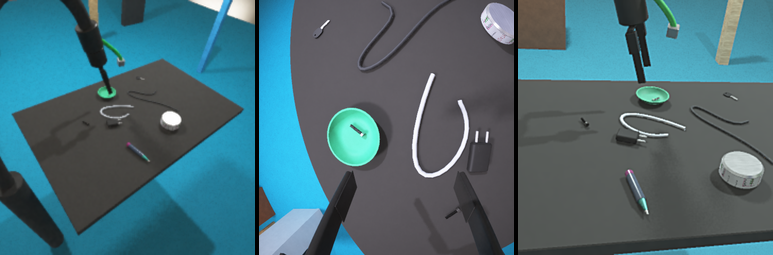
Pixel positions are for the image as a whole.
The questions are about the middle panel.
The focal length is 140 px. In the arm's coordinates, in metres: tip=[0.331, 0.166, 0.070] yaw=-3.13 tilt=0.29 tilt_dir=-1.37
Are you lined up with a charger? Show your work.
Charger: pixel (479, 155)
Where the gripper would land: (409, 149)
Error right in the picture ≈ 0.107 m
Error up in the picture ≈ -0.007 m
Picture right, in the arm's axes = (cos(yaw), sin(yaw)) = (cos(-3.13), sin(-3.13)) = (-1.000, -0.012)
Picture up, in the arm's axes = (-sin(yaw), cos(yaw)) = (0.012, -1.000)
Move = error right × picture right + error up × picture up = 0.107 × (-1.000, -0.012) + (-0.007) × (0.012, -1.000) = (-0.107, 0.006) m
New position = tip + move = (0.331, 0.166) + (-0.107, 0.006) = (0.224, 0.172) m
Distance to move = √((-0.107)² + 0.006²) = 0.107 m
Lined up (within 0.02 m)? 0.107 ≥ 0.02, so no
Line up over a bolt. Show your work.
Bolt: pixel (358, 131)
Where the gripper would land: (409, 149)
Error right in the picture ≈ -0.079 m
Error up in the picture ≈ 0.028 m
Picture right, in the arm's axes = (cos(yaw), sin(yaw)) = (cos(-3.13), sin(-3.13)) = (-1.000, -0.012)
Picture up, in the arm's axes = (-sin(yaw), cos(yaw)) = (0.012, -1.000)
Move = error right × picture right + error up × picture up = -0.079 × (-1.000, -0.012) + 0.028 × (0.012, -1.000) = (0.079, -0.027) m
New position = tip + move = (0.331, 0.166) + (0.079, -0.027) = (0.410, 0.139) m
Distance to move = √(0.079² + (-0.027)²) = 0.083 m
Lined up before the move (within 0.02 m)? 0.083 ≥ 0.02, so no
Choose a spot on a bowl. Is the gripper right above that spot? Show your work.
Bowl: pixel (351, 139)
Where the gripper would land: (409, 149)
Error right in the picture ≈ -0.093 m
Error up in the picture ≈ 0.012 m
Picture right, in the arm's axes = (cos(yaw), sin(yaw)) = (cos(-3.13), sin(-3.13)) = (-1.000, -0.012)
Picture up, in the arm's axes = (-sin(yaw), cos(yaw)) = (0.012, -1.000)
Move = error right × picture right + error up × picture up = -0.093 × (-1.000, -0.012) + 0.012 × (0.012, -1.000) = (0.093, -0.011) m
New position = tip + move = (0.331, 0.166) + (0.093, -0.011) = (0.424, 0.155) m
Distance to move = √(0.093² + (-0.011)²) = 0.094 m
Lined up (within 0.02 m)? 0.094 ≥ 0.02, so no
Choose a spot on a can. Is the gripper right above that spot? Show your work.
Can: pixel (502, 23)
Where the gripper would land: (409, 149)
Error right in the picture ≈ 0.160 m
Error up in the picture ≈ 0.216 m
Picture right, in the arm's axes = (cos(yaw), sin(yaw)) = (cos(-3.13), sin(-3.13)) = (-1.000, -0.012)
Picture up, in the arm's axes = (-sin(yaw), cos(yaw)) = (0.012, -1.000)
Move = error right × picture right + error up × picture up = 0.160 × (-1.000, -0.012) + 0.216 × (0.012, -1.000) = (-0.157, -0.218) m
New position = tip + move = (0.331, 0.166) + (-0.157, -0.218) = (0.174, -0.052) m
Distance to move = √((-0.157)² + (-0.218)²) = 0.269 m
Lined up (within 0.02 m)? 0.269 ≥ 0.02, so no
